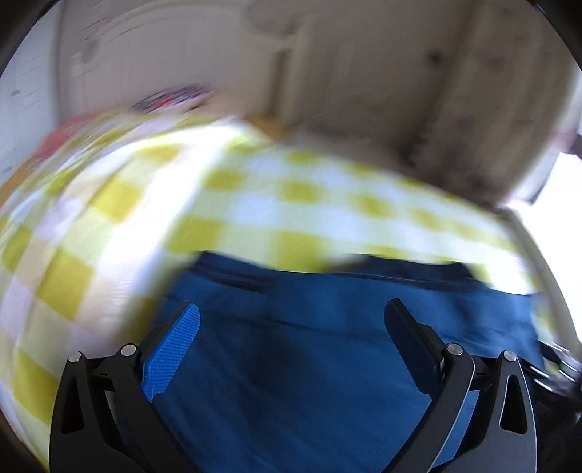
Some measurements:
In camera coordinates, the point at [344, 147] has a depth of 838 mm.
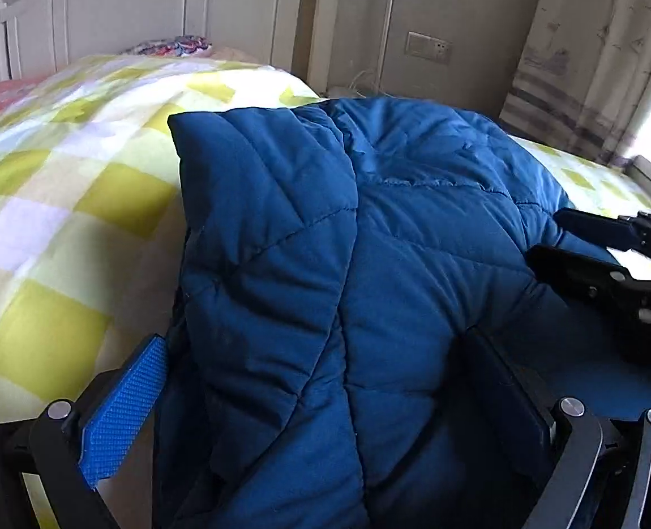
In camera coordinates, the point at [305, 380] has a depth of 88 mm.
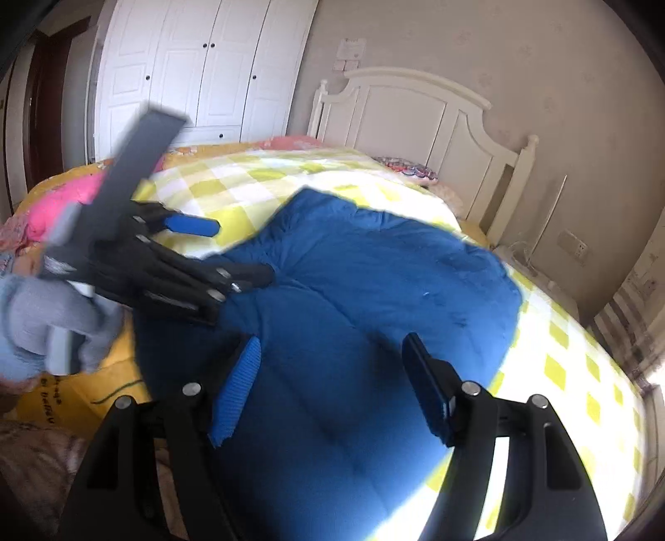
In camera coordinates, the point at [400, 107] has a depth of 1172 mm.
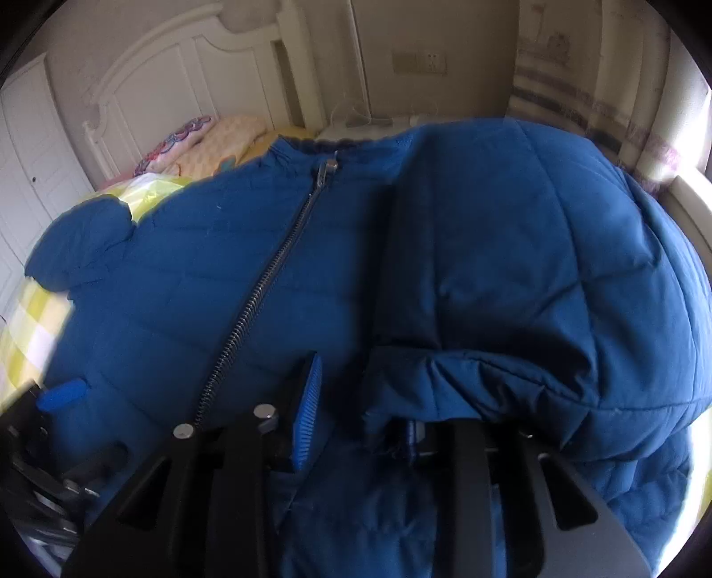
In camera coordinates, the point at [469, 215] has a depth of 99 mm.
